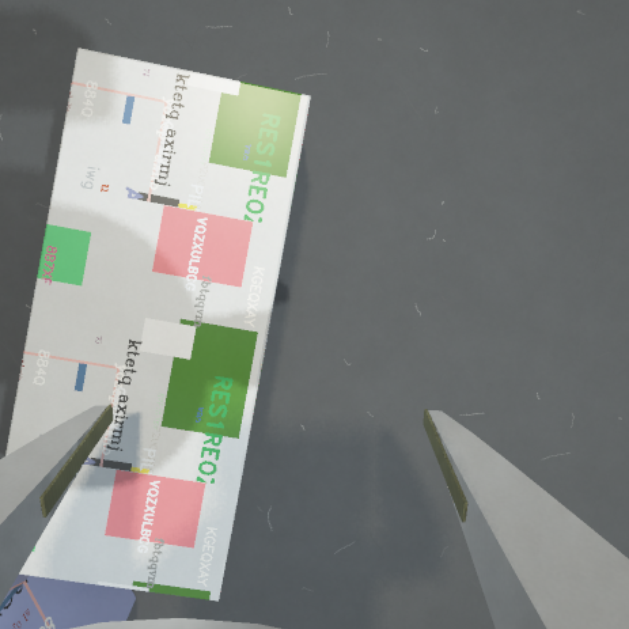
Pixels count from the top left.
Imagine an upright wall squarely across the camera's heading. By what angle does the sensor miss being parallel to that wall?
83 deg

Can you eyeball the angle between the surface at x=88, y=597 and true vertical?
0 deg

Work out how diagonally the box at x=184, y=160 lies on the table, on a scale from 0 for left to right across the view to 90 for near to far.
80 deg

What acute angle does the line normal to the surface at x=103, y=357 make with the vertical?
0 deg

